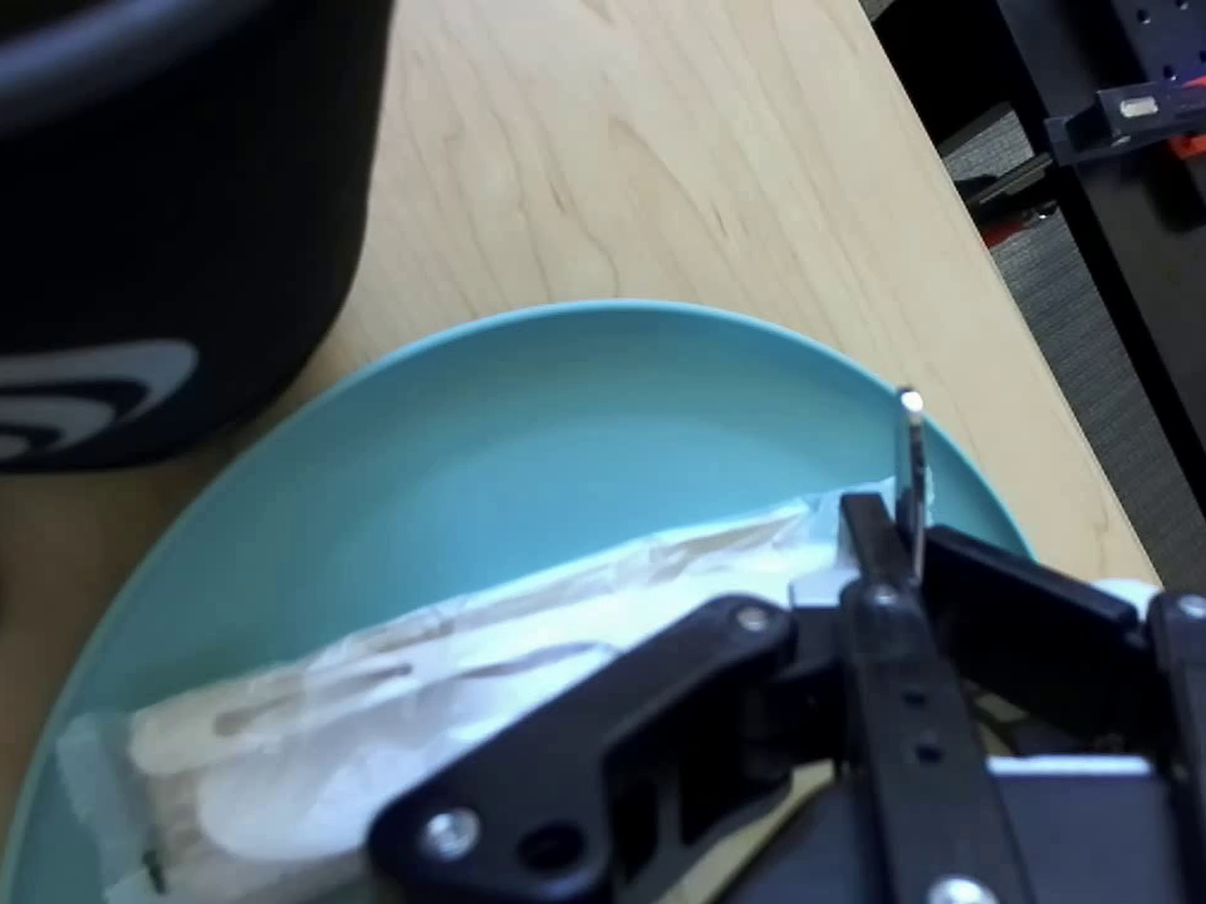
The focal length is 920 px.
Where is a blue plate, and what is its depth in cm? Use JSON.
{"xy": [582, 425], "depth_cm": 24.2}
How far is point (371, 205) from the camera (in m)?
0.23
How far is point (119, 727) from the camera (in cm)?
18.4
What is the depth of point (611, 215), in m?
0.26
